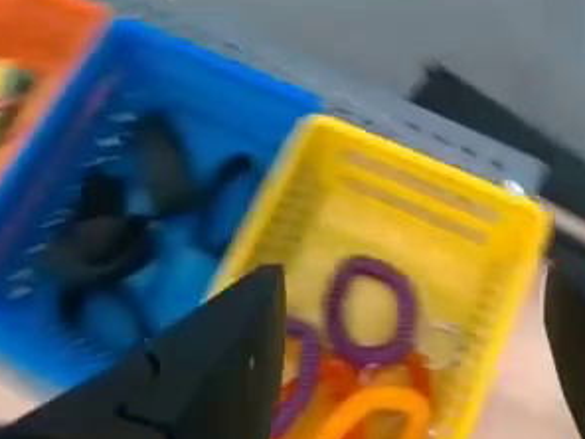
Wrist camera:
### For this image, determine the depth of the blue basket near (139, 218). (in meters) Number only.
0.330

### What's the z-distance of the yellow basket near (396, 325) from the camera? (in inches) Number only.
12.0

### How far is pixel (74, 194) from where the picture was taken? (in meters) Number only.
0.332

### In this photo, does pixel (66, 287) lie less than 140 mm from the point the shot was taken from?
No.

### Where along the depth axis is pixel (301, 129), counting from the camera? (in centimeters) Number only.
29.5

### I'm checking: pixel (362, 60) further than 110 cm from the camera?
Yes.

